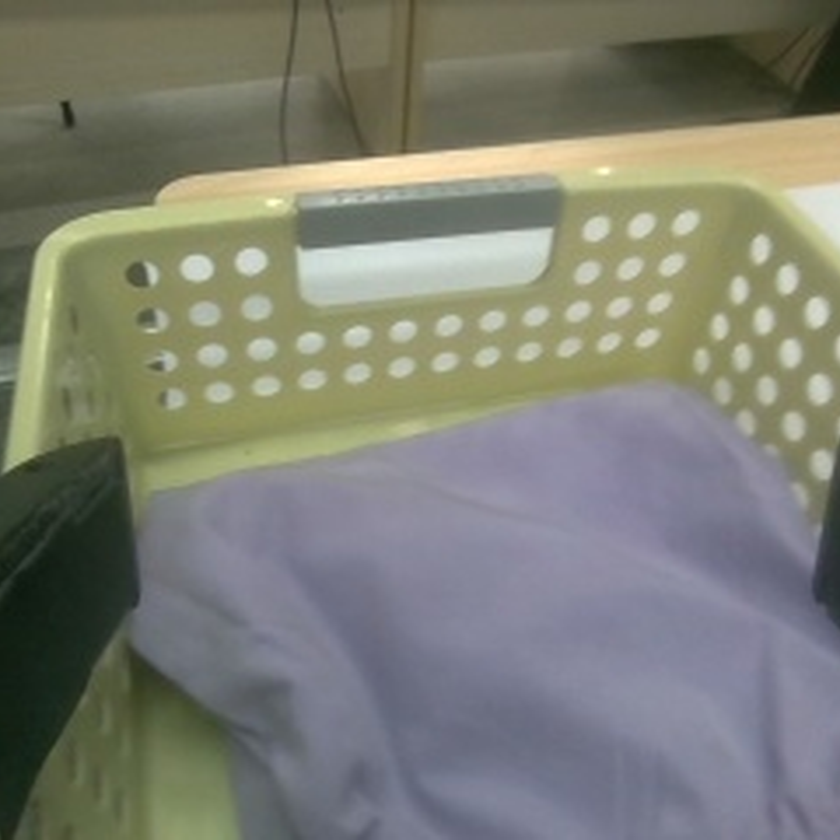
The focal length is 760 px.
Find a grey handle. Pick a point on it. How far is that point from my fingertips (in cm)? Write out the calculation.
Where the fingertips would meet: pixel (464, 470), depth ≈ 11.4 cm
Grey handle: pixel (484, 204), depth ≈ 21.9 cm
Ahead = object depth − fingertip depth = 21.9 − 11.4 = 10.5 cm
Right of the fingertips ≈ 1.5 cm
Down from the fingertips ≈ -6.9 cm
Total distance = √(ahead² + right² + down²) = √(10.5² + 1.5² + (-6.9)²) = 12.7 cm
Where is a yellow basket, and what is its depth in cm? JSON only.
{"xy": [194, 355], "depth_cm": 23.1}
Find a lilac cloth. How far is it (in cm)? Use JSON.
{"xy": [505, 642], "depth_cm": 17.9}
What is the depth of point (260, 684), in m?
0.164
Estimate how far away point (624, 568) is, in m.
0.199
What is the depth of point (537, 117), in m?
1.778
